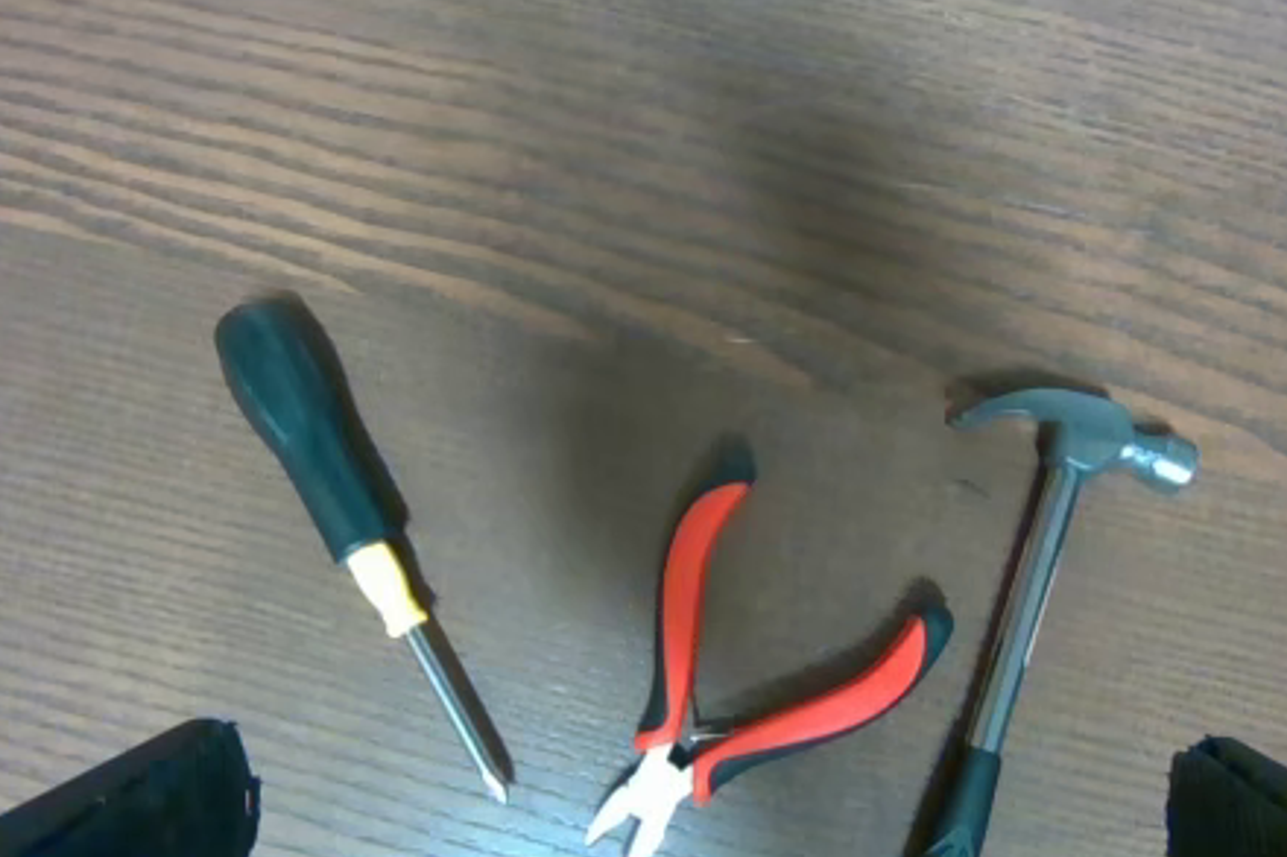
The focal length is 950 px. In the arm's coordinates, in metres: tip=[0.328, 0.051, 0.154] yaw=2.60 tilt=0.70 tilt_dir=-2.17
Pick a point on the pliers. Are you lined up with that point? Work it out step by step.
Pliers: at (688, 761)
Going straight down, the gripper lands at: (680, 718)
Gap right in the picture ≈ 0.003 m
Gap up in the picture ≈ -0.010 m
Picture right, in the arm's axes = (cos(yaw), sin(yaw)) = (cos(2.60), sin(2.60)) = (-0.857, 0.516)
Picture up, in the arm's axes = (-sin(yaw), cos(yaw)) = (-0.516, -0.857)
Move = gap right · picture right + gap up · picture up = 0.003 · (-0.857, 0.516) + (-0.010) · (-0.516, -0.857) = (0.003, 0.010) m
Target = tip + move = (0.328, 0.051) + (0.003, 0.010) = (0.331, 0.061) m
Length of the move = √(0.003² + 0.010²) = 0.010 m
Lined up (within 0.02 m)? 0.010 < 0.02, so yes
